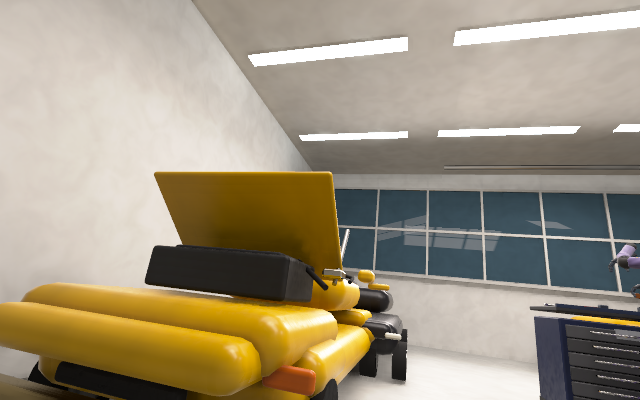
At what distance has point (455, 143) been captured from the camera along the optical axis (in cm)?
675.8

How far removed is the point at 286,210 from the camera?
88.22 inches

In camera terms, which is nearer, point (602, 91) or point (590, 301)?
point (602, 91)

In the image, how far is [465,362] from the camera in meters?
5.649

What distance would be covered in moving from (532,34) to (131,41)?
15.395ft

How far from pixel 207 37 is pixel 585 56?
5157 millimetres

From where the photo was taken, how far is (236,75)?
16.837 feet

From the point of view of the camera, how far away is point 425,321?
24.257 ft

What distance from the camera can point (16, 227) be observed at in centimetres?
232.3

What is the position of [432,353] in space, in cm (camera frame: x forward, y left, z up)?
(630.1, -226.4, -308.9)

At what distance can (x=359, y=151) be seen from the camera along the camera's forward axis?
7.632 meters

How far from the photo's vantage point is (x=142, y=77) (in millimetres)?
3362

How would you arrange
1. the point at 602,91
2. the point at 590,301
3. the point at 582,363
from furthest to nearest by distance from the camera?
1. the point at 590,301
2. the point at 602,91
3. the point at 582,363

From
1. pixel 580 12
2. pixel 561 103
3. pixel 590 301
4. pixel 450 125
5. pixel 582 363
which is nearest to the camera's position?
pixel 582 363

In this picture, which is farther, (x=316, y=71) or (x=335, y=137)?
(x=335, y=137)

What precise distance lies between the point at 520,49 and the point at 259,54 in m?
3.693

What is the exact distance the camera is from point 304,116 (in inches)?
252.16

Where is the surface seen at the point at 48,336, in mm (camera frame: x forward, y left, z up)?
(1239, 1075, -540)

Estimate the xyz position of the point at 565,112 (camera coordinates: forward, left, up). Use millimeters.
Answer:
(5359, -4201, 1497)

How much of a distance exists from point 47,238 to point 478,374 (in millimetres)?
5529

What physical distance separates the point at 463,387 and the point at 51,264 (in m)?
4.428

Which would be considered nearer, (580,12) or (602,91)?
(580,12)

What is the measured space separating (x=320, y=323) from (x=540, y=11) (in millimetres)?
4320
